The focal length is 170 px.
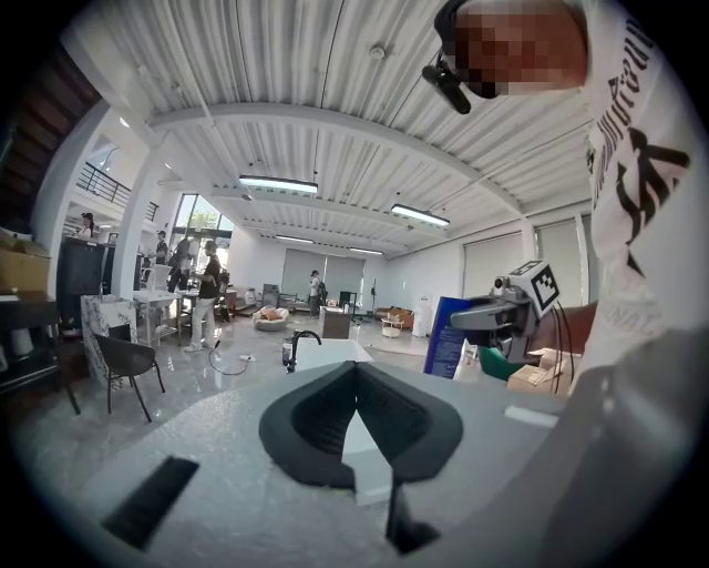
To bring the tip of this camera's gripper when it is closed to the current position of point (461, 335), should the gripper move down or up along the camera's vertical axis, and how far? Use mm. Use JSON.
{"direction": "down", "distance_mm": 30}

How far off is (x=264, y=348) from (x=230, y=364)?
2.478ft

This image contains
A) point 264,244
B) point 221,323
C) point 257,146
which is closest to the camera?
point 257,146

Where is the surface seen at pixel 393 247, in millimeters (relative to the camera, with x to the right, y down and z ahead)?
(1358, -1134, 5655)

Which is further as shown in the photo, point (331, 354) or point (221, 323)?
point (221, 323)

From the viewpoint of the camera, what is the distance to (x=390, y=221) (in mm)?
3577

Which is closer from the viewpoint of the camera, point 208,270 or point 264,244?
point 208,270

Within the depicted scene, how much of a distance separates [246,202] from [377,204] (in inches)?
122.14

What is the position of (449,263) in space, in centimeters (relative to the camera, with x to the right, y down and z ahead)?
(259.4, -47.0, 422.3)

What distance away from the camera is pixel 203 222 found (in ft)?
17.237

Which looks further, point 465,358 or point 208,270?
point 465,358

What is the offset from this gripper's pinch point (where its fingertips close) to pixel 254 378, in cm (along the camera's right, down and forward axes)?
(-122.2, 113.8, 156.6)

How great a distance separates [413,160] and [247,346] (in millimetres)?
3907

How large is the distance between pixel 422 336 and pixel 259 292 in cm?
588.4

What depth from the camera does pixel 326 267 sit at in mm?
6033

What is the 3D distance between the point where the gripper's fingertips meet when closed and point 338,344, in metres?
1.980

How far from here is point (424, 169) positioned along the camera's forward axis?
2.024 m

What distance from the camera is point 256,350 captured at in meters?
2.485

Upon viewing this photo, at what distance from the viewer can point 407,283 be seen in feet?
19.948

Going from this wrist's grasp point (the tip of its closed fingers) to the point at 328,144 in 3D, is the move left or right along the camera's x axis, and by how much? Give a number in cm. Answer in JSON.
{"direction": "left", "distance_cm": 34.2}

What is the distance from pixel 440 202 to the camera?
2784 mm

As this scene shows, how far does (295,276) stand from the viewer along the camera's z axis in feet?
19.317

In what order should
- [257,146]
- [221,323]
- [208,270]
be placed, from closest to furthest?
1. [257,146]
2. [208,270]
3. [221,323]

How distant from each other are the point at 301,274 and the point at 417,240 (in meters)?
4.159

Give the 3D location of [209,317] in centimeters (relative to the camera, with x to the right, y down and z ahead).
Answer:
(-232.1, 59.9, 216.0)

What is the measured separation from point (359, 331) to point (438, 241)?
3490mm

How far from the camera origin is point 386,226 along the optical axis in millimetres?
4424
